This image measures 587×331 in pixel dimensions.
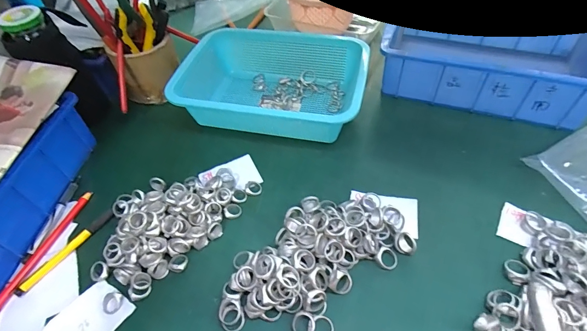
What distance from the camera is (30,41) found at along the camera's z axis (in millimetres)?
429

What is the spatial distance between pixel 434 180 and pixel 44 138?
0.48 m

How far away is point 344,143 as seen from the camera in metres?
0.47

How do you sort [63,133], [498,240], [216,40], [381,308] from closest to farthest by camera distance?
[381,308] → [498,240] → [63,133] → [216,40]

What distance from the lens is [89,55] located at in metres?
0.50

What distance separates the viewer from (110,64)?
52.4 centimetres

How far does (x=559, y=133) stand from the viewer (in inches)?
17.95

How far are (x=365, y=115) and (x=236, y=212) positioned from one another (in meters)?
0.25

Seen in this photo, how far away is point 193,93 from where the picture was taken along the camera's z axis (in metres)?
0.51

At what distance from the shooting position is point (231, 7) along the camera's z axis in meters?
0.72

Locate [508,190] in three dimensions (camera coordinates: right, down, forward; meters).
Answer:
(0.263, 0.031, 0.407)

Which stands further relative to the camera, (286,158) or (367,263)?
(286,158)

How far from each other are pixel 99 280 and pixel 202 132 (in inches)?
9.25

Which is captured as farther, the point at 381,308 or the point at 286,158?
the point at 286,158

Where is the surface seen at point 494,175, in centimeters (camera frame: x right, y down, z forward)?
(25.5, 1.3, 42.2)

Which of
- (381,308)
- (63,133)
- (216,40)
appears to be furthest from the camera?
(216,40)

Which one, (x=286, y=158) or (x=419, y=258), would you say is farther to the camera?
(x=286, y=158)

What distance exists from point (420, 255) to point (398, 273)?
0.113 ft

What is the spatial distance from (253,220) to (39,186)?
26.6 cm

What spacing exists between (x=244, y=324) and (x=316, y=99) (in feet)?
1.12

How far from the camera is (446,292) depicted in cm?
33.8

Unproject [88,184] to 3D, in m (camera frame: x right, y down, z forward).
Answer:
(-0.282, 0.027, 0.457)

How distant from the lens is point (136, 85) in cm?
52.0
